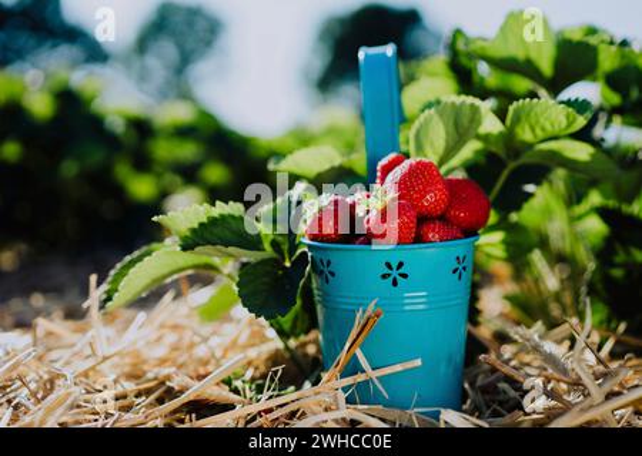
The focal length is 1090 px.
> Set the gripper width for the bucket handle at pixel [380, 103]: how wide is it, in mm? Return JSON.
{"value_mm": 24}
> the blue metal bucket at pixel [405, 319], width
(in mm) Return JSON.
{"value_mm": 106}
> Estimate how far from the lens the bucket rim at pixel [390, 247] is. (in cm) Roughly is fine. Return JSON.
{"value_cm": 63}
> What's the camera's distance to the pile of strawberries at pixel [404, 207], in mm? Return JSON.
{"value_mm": 633}
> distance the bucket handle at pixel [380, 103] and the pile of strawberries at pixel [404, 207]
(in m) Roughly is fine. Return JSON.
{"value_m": 0.10}
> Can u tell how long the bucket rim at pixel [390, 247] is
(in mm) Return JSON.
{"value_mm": 101}
